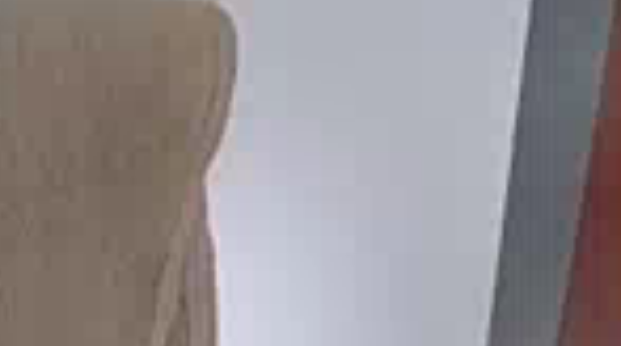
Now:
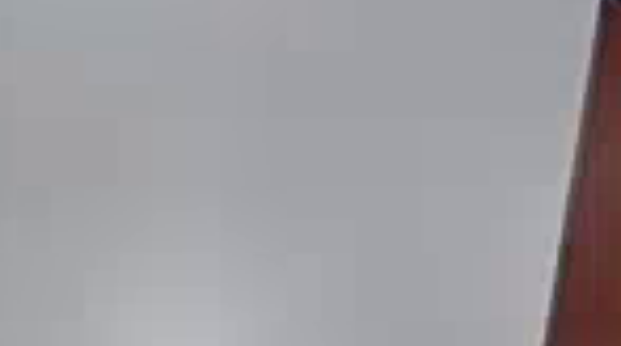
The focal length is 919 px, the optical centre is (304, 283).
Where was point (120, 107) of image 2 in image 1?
out of view
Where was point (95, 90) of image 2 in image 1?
out of view
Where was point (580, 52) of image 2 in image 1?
out of view
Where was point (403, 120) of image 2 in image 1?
out of view
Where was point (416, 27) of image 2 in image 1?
out of view
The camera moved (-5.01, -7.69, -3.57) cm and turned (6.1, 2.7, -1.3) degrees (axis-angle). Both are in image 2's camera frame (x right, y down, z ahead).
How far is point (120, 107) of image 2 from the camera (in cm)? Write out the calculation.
Same point in image 1: out of view, so can't triangulate
Depth by eye ≈ 29.3 cm
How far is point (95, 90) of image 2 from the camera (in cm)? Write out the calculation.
Same point in image 1: out of view, so can't triangulate
Depth by eye ≈ 28.5 cm
